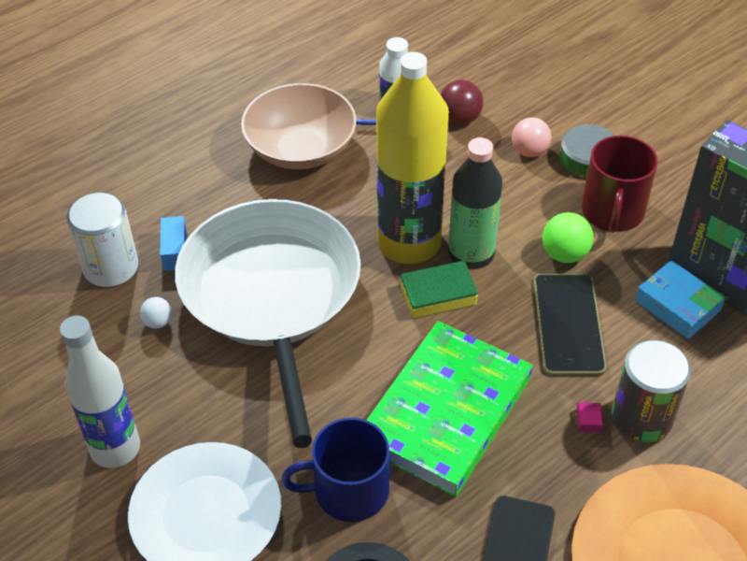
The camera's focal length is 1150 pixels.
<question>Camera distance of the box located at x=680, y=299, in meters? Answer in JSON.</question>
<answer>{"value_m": 1.47}</answer>
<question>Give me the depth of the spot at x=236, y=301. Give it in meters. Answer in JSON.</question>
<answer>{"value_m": 1.50}</answer>
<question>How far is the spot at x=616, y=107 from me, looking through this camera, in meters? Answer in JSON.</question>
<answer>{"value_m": 1.75}</answer>
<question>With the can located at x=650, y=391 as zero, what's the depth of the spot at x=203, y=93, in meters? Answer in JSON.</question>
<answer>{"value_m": 0.49}</answer>
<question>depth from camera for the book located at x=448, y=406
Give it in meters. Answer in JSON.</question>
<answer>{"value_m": 1.37}</answer>
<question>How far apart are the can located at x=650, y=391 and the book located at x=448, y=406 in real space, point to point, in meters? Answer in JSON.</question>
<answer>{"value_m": 0.24}</answer>
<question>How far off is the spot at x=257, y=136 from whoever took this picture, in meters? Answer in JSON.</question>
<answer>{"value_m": 1.68}</answer>
